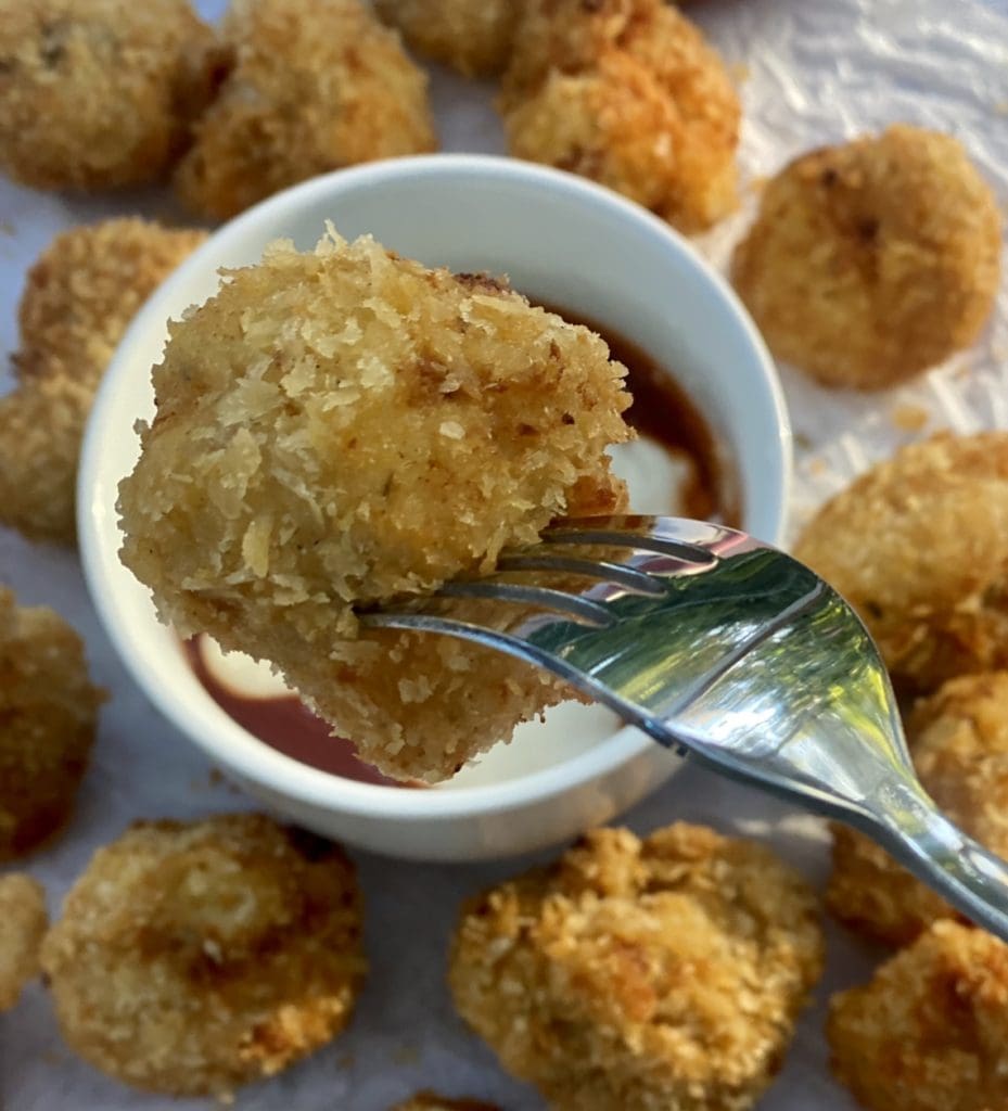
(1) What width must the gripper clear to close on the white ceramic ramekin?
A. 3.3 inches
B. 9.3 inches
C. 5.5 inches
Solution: A
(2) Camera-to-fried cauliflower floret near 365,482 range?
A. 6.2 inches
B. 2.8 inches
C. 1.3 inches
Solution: A
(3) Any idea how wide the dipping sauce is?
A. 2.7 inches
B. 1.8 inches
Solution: A
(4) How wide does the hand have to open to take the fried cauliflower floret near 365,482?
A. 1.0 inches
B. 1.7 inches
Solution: B
